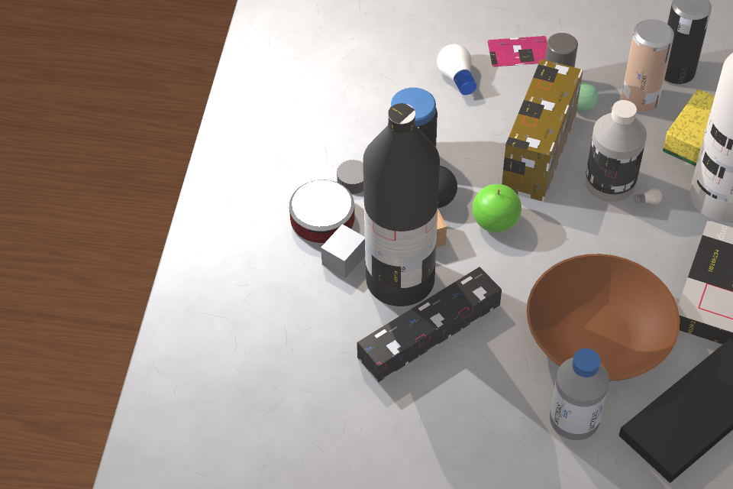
Where along the depth axis is the bottle near (401, 210), counting from the camera?
[a] 0.78 m
[b] 3.28 m
[c] 6.73 m
[d] 1.60 m
d
Estimate the distance between the camera and the box near (686, 416).
[a] 2.92 m
[b] 1.63 m
b
distance camera the can near (647, 64)
[a] 4.05 m
[b] 1.86 m
[c] 0.86 m
[d] 8.81 m
b
Could you estimate how far the bulb near (649, 197) is from the camera?
[a] 3.27 m
[b] 1.83 m
b
which is deeper point (382, 182) or point (702, 215)
[a] point (382, 182)
[b] point (702, 215)
b
the depth at point (691, 386)?
[a] 0.76 m
[b] 1.65 m
b
Report the depth value at point (418, 197).
[a] 0.27 m
[b] 0.48 m
[c] 0.88 m
[d] 1.59 m
d
Tell me the distance from the viewpoint to point (664, 328).
[a] 2.40 m
[b] 3.39 m
[c] 1.69 m
c
